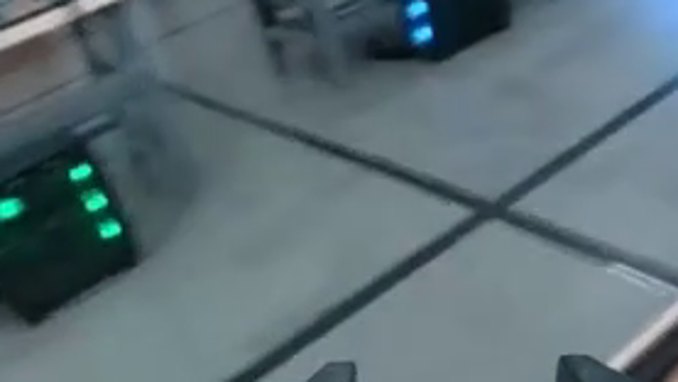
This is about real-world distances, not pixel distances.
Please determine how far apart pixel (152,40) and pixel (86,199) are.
2.81 m

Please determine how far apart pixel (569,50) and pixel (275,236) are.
1.57 m

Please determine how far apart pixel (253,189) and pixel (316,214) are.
0.40 m

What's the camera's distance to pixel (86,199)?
2.67 m

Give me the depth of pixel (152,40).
5.27 m

